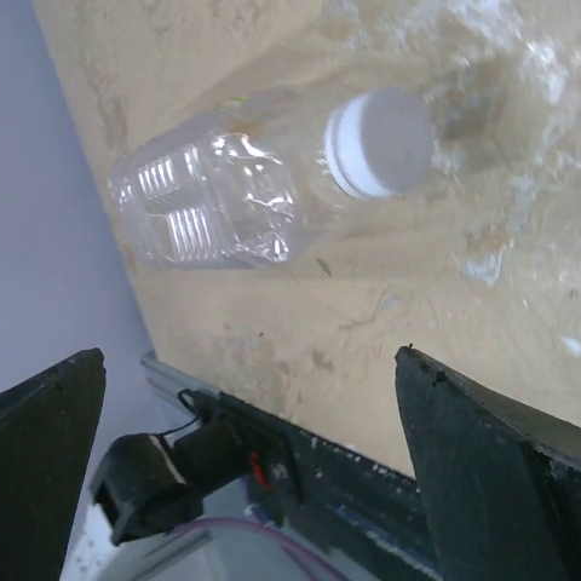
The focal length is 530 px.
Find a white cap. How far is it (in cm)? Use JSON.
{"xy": [379, 132], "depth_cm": 19.2}
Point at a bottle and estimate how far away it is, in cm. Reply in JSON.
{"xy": [243, 184], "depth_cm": 23.2}
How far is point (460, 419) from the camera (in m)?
0.105
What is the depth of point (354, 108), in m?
0.189
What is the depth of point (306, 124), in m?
0.183
